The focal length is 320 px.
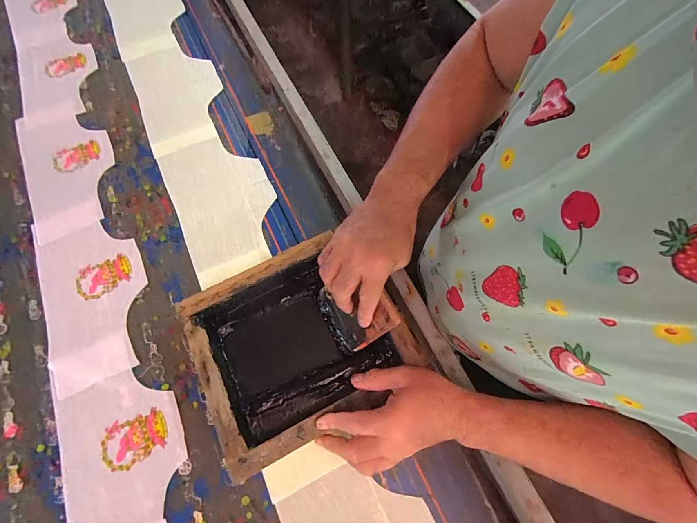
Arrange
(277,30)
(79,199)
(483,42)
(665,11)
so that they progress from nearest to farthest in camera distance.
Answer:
(665,11)
(483,42)
(79,199)
(277,30)

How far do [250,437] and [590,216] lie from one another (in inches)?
17.27

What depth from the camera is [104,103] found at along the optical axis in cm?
62.9

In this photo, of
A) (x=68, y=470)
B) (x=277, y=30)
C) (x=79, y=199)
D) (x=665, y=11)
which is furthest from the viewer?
(x=277, y=30)

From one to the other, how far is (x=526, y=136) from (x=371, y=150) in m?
1.654

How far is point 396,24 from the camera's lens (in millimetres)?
1765

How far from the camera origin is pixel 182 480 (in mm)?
403

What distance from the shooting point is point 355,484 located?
1.313 feet

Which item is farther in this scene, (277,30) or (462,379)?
(277,30)

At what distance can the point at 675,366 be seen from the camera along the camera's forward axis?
212 millimetres

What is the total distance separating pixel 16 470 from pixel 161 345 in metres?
0.220

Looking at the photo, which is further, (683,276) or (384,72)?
(384,72)

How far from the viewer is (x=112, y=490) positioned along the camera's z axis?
39.9 cm

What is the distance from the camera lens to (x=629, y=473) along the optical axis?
298 millimetres

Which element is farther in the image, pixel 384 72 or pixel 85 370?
pixel 384 72

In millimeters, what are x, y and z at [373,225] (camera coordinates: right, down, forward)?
(30, -43, 375)

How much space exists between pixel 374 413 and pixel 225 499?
0.226 metres

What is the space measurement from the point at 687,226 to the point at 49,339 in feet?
2.338

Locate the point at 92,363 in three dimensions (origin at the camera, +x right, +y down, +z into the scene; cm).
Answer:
(-36.4, 14.4, 45.2)

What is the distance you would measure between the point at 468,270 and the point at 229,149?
476 millimetres

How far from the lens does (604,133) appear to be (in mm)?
215

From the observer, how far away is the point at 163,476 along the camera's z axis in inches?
15.89

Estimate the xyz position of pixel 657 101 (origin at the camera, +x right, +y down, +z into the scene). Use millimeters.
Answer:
(183, -95, 188)
